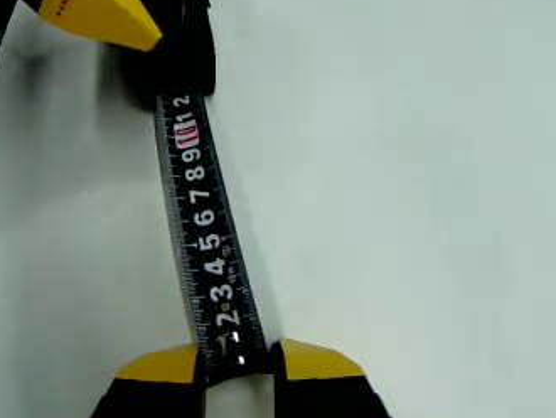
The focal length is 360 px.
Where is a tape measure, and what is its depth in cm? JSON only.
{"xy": [214, 282], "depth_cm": 12.5}
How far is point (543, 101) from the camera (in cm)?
16.3
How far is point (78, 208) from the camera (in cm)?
15.7
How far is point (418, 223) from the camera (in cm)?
14.0
